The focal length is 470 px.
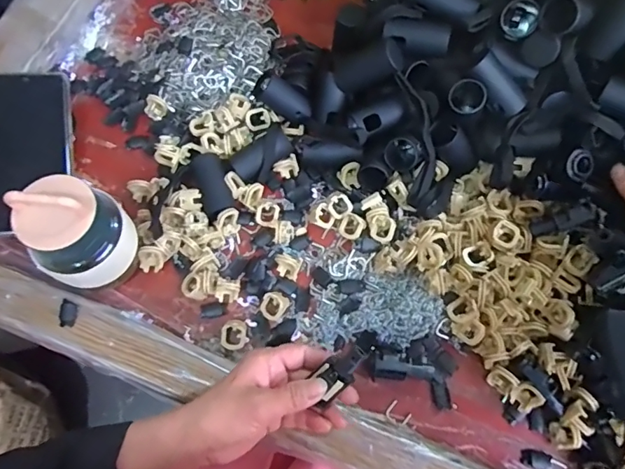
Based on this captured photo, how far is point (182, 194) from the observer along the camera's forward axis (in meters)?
0.447

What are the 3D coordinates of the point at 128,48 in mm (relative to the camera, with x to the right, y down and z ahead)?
(-211, -213, 530)

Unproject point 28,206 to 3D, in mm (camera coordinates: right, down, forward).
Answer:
(-209, -20, 341)

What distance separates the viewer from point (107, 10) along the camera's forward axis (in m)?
0.545

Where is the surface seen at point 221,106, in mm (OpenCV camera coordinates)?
(-95, -133, 483)

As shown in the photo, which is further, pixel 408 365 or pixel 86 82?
pixel 86 82

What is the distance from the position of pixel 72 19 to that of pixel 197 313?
35.6cm

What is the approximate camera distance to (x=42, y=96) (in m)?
0.465

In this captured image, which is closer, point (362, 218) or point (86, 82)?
point (362, 218)

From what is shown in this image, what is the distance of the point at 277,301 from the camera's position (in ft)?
1.403

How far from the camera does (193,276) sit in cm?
43.4

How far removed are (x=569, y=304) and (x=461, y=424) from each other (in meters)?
0.140

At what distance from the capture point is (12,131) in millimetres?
459

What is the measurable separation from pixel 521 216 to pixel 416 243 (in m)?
0.098

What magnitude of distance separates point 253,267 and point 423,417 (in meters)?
0.202

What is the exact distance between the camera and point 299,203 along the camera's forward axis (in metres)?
0.474

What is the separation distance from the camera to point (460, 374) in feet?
1.413

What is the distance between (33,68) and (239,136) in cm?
23.2

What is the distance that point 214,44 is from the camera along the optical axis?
1.688 ft

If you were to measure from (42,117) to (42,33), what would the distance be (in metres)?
0.098
